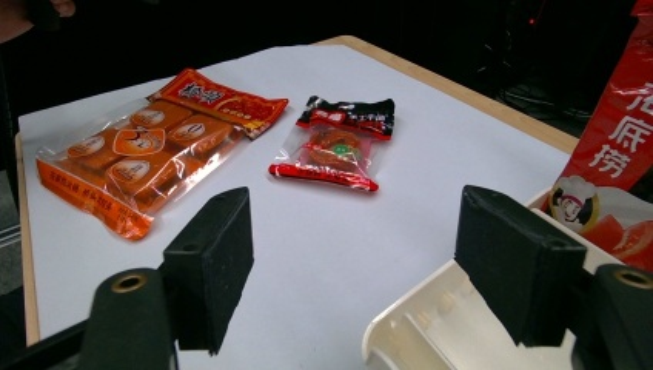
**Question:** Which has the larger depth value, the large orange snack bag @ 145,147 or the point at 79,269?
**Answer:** large orange snack bag @ 145,147

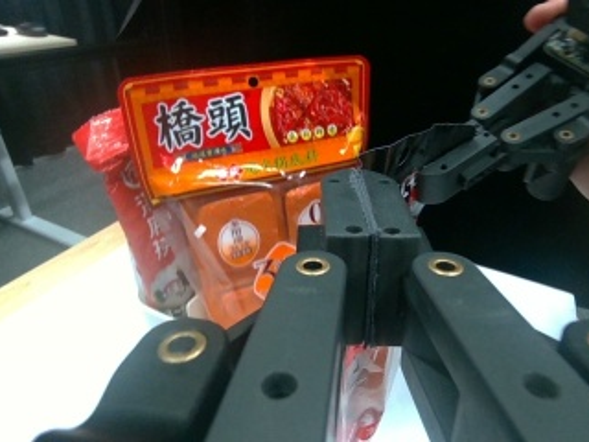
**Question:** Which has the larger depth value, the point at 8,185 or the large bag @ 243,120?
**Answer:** point at 8,185

